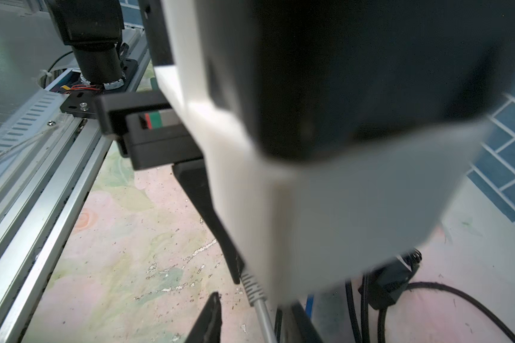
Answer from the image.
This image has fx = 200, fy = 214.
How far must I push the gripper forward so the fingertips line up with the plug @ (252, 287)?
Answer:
About 1.6 cm
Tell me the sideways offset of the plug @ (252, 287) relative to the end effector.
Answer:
Right by 0.3 cm
